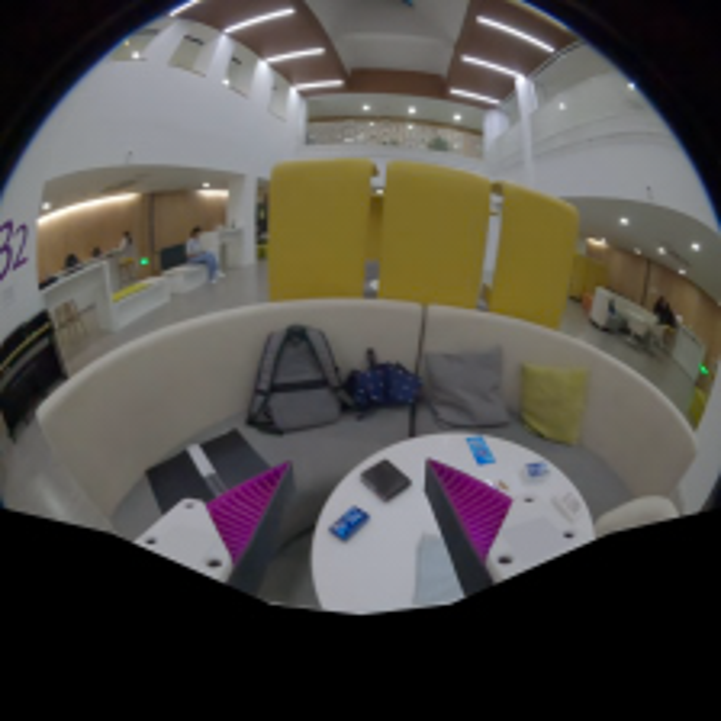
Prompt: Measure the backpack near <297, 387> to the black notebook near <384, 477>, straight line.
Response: 66.8 centimetres

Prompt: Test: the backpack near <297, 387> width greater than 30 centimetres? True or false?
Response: True

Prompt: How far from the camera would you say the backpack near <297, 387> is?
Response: 125.3 centimetres

